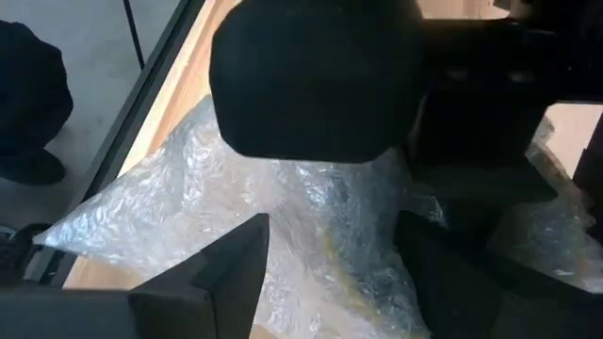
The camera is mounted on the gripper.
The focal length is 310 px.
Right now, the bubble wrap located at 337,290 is 23 millimeters from the gripper tips.
